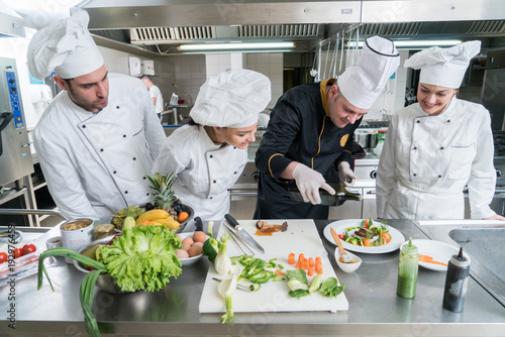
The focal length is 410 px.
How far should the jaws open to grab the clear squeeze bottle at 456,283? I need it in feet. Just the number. 0.2
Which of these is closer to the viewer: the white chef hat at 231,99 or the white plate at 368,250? white plate
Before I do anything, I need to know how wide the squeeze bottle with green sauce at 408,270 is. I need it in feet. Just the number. 0.2
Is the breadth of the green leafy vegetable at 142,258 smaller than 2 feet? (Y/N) Y.
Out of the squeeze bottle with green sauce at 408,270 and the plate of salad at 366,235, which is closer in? squeeze bottle with green sauce
